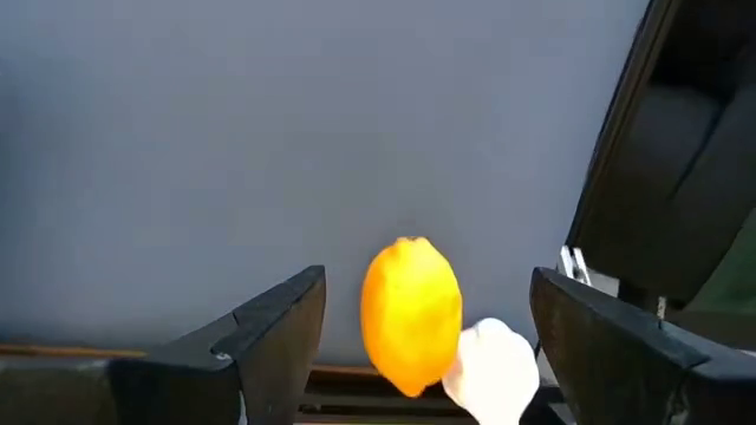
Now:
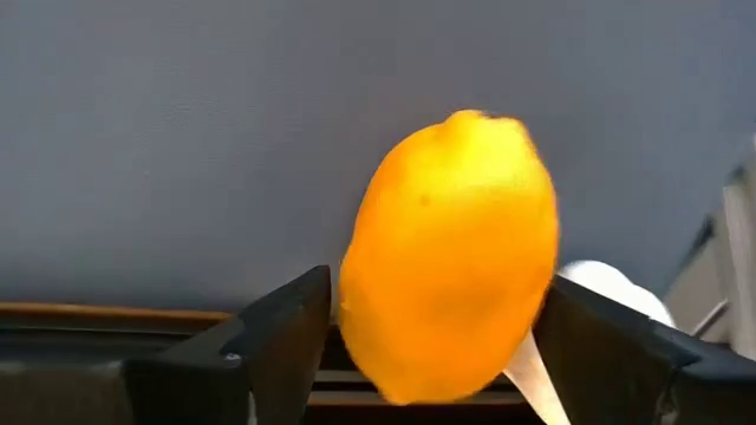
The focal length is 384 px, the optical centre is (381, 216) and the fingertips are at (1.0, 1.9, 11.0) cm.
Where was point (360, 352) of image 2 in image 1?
[385, 363]
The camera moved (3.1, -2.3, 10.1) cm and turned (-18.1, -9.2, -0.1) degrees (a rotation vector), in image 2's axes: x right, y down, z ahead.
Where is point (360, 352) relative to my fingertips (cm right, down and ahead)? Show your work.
Same point in image 1: (385, 363)
Lens distortion: small
Corrected for the turn = (385, 363) rotated by (18.1, 9.2, 0.1) degrees = (445, 236)
Shift in y = 236 - 352 = -116 px
Pixels from centre = 236 - 216 = 20 px
Depth = (focal length · move down - pixels from centre · move ahead) / shift = (384 · (-2.3) - 20 · 10.1) / (-116) = (-883.2 - 202) / (-116) = -1085.2 / (-116) = 9.4 cm
Right of the camera = (x - centre x) · depth / focal length = (360 - 381) · 9.4 / 384 = -0.5 cm
Down from the camera = (y - centre y) · depth / focal length = (352 - 216) · 9.4 / 384 = 3.3 cm
Offset = (right, down, depth) - fingertips = (-0.5, 3.3, 9.4) - (1.0, 1.9, 11.0) = (-1.5, 1.4, -1.6) cm
Is that point where the fingertips would close? yes
